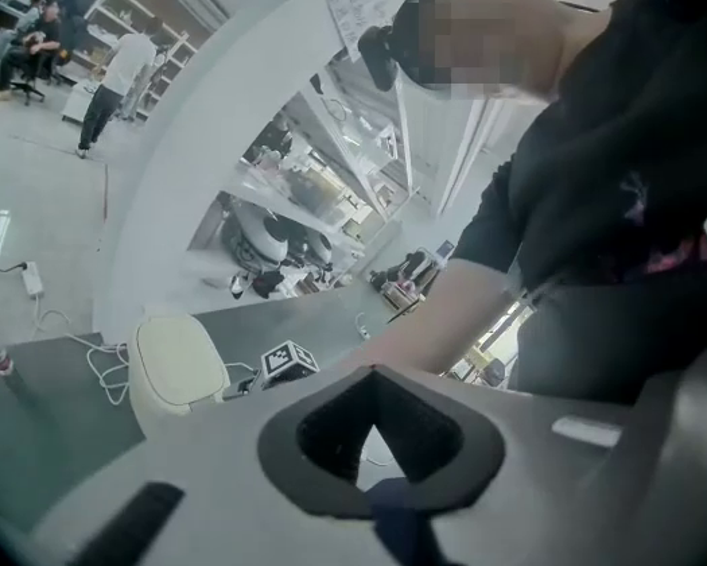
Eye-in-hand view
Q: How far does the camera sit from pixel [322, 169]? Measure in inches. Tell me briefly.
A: The camera sees pixel [322, 169] at a depth of 51.6in.
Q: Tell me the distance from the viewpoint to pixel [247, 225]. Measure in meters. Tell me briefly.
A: Relative to the camera, pixel [247, 225] sits at a depth of 0.998m.
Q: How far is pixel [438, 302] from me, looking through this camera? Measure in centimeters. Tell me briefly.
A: From where the picture was taken, pixel [438, 302] is about 28.5cm away.
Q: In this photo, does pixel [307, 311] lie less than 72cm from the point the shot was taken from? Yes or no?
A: No.
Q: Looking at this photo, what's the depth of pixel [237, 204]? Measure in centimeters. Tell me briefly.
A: The camera is separated from pixel [237, 204] by 103.7cm.
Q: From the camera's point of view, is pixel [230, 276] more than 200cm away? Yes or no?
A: No.
